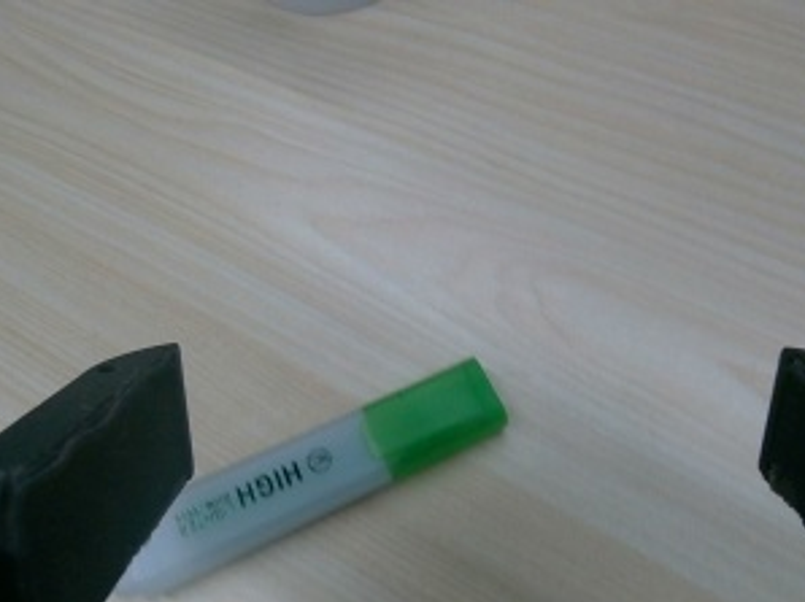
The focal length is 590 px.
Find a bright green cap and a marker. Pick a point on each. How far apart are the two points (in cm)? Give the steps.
Bright green cap: pixel (436, 417), depth ≈ 17.6 cm
Marker: pixel (241, 506), depth ≈ 16.4 cm
Difference across the image ≈ 5.9 cm
Depth difference = 17.6 - 16.4 = 1.2 cm
Total distance = √(difference across the image² + depth difference²) = √(5.9² + 1.2²) = 6.0 cm
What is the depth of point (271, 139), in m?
0.25
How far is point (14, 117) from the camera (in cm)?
26.2
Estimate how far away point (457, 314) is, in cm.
20.7
